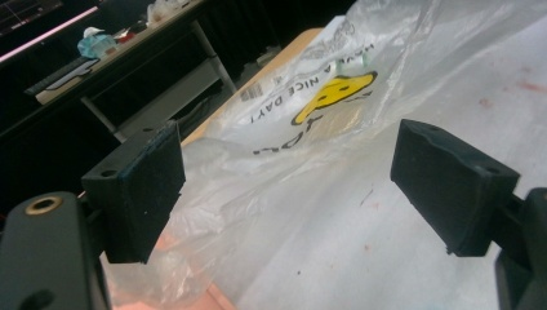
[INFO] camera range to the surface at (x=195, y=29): 1661 millimeters.
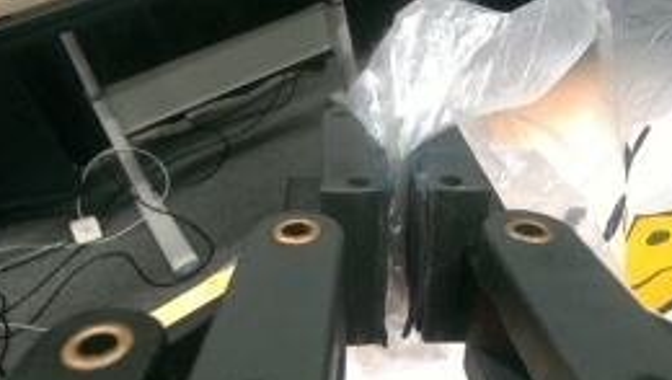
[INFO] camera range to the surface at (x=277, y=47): 1734 millimeters.
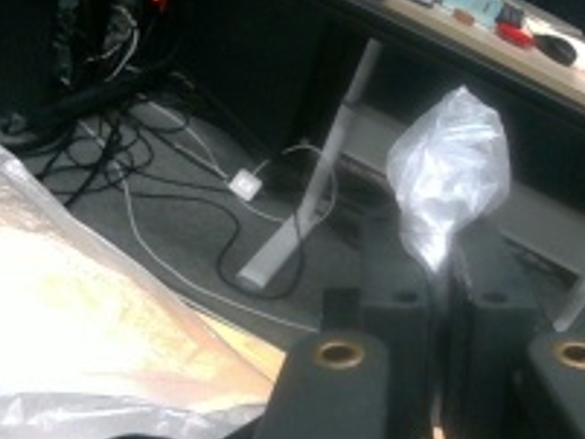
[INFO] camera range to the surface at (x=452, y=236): 94 millimeters.
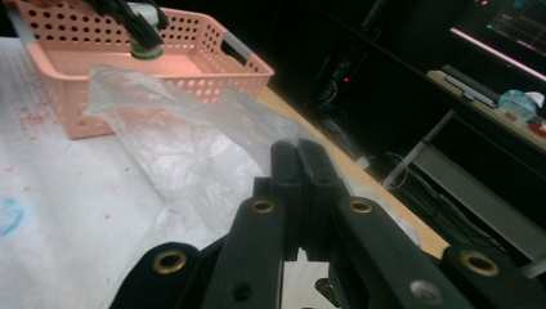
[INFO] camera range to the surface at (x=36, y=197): 246 millimeters.
